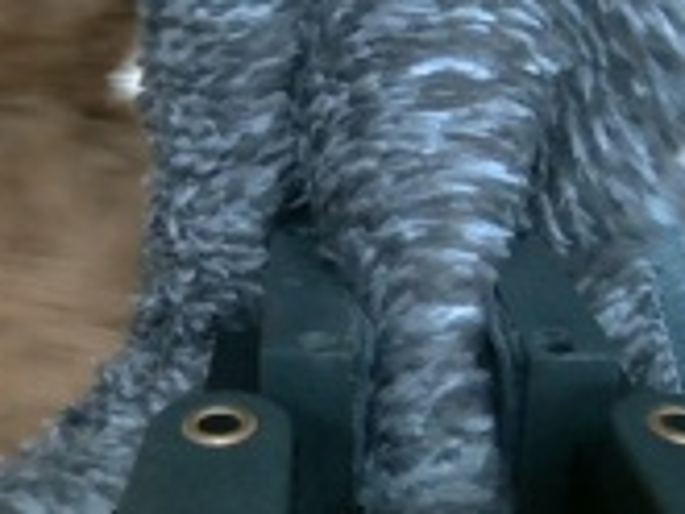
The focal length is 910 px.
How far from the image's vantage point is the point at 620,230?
9.6 centimetres

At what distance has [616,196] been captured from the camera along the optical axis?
0.096m

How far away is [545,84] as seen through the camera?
3.56 inches

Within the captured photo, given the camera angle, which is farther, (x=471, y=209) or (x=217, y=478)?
(x=471, y=209)

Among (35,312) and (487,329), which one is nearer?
(487,329)

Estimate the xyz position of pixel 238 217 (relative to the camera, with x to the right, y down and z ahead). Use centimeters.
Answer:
(-1.1, -0.4, 9.9)

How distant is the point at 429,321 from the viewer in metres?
0.084

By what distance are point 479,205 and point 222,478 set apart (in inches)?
1.46

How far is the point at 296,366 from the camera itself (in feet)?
0.252

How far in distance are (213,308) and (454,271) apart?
3.0cm

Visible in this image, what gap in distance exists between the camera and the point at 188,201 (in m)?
0.101

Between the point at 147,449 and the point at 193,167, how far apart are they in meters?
0.040

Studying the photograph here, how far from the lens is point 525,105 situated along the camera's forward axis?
0.293 feet

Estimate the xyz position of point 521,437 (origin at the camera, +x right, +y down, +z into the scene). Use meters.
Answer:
(0.015, 0.015, 0.078)

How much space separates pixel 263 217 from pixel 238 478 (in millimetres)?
38

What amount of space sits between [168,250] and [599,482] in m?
0.055

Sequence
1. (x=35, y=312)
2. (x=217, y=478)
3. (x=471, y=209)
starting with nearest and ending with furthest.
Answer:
1. (x=217, y=478)
2. (x=471, y=209)
3. (x=35, y=312)

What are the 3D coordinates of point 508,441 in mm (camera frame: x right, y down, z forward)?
(15, 16, 80)

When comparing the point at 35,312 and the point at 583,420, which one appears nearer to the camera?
the point at 583,420

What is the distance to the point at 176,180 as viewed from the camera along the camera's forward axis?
10.2 cm

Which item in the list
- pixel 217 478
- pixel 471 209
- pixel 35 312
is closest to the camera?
pixel 217 478

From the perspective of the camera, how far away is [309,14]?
94mm
